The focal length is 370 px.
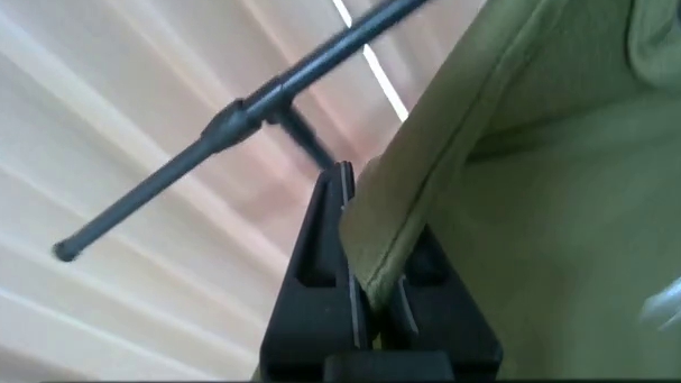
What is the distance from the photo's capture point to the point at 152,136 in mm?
541

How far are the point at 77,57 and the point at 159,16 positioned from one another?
0.413ft

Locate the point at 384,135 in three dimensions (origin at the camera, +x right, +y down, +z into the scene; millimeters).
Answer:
(73, -96, 620)

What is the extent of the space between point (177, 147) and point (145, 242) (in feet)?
0.748

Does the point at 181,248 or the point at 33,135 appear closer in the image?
the point at 33,135

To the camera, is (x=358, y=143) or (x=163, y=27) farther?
(x=358, y=143)

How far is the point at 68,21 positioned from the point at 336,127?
0.378m

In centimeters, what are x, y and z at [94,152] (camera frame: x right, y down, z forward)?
(-38.2, -6.1, 55.2)

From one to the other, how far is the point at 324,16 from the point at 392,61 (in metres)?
0.119

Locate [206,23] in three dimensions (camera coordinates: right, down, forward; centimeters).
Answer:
(-17.1, -21.6, 46.0)

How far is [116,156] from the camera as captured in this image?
22.10 inches

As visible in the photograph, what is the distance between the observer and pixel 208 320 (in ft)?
2.736

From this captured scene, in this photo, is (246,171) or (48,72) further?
(246,171)

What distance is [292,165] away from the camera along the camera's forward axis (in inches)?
24.21

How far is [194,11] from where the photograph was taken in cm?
44.9

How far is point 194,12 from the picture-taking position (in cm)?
44.9

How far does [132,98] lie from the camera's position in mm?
504

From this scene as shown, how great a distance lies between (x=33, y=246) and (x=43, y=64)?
14.22 inches

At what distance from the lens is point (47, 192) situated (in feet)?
1.894

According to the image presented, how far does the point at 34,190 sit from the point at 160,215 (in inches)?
7.60

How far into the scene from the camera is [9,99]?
0.482 m
